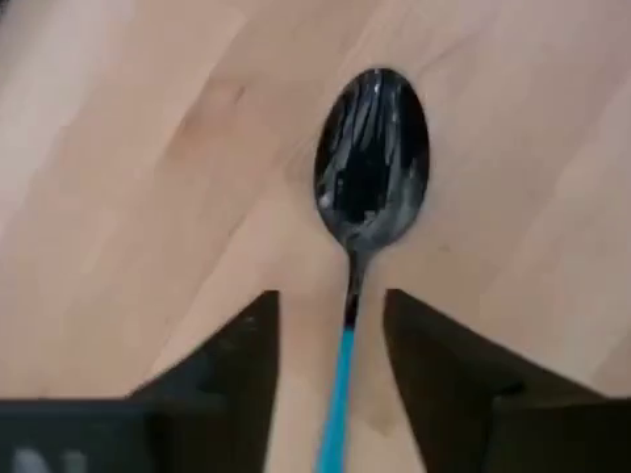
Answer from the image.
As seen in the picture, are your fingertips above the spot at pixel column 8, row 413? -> yes
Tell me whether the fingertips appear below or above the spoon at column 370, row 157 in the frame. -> below
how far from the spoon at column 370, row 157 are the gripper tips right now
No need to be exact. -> 6cm
